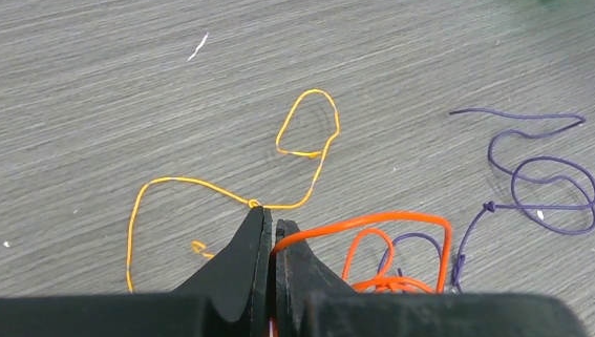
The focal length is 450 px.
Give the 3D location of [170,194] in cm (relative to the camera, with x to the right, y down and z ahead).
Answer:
(-7.1, 1.5, 25.1)

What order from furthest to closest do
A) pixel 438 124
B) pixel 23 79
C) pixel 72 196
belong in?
pixel 438 124, pixel 23 79, pixel 72 196

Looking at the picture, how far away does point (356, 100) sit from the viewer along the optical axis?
29.6 cm

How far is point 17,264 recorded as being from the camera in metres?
0.223

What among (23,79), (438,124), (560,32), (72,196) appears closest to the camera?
(72,196)

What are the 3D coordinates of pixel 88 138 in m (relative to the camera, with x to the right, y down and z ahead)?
(-0.120, -0.017, 0.255)

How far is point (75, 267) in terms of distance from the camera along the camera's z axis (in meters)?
0.227

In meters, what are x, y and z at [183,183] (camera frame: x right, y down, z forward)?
(-0.065, 0.008, 0.254)

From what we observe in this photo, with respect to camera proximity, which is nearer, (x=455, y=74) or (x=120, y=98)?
(x=120, y=98)

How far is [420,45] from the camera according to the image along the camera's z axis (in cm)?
32.4

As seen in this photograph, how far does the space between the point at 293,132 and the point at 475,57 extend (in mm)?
151

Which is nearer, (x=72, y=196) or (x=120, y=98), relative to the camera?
(x=72, y=196)

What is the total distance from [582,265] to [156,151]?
26.3cm

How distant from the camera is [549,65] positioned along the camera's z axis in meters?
0.337

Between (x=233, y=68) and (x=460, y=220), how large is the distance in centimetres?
16.9

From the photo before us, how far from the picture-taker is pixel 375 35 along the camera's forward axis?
32.1 cm

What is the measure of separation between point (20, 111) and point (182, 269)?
0.132 metres

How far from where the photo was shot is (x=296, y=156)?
0.273m

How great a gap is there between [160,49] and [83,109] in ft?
0.201

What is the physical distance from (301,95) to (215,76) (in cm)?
5.6

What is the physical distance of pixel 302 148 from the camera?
10.85 inches

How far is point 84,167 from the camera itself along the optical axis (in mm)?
248

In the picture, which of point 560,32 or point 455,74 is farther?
point 560,32
